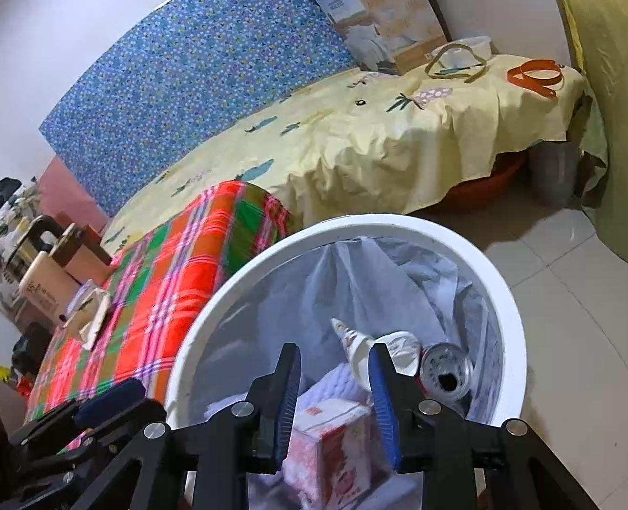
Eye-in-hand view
Depth to the red-and-white carton at column 334, row 455, please. (Unit: inches)
=> The camera is 5.5 inches from the red-and-white carton at column 334, row 455.
Depth to the drink can at column 446, row 372, please. (Unit: inches)
=> The camera is 7.6 inches from the drink can at column 446, row 372.
Depth to the surface at column 121, row 154, please. (Unit: inches)
=> The camera is 51.3 inches from the surface at column 121, row 154.
Depth to the surface at column 323, row 421, please. (Unit: inches)
=> The camera is 6.1 inches from the surface at column 323, row 421.
Depth to the surface at column 347, row 497, please. (Unit: inches)
=> The camera is 5.4 inches from the surface at column 347, row 497.
Depth to the surface at column 163, row 484, please. (Unit: inches)
=> The camera is 1.8 inches from the surface at column 163, row 484.
Camera distance of the surface at column 390, row 154? (Unit: inches)
=> Roughly 21.5 inches from the viewpoint.
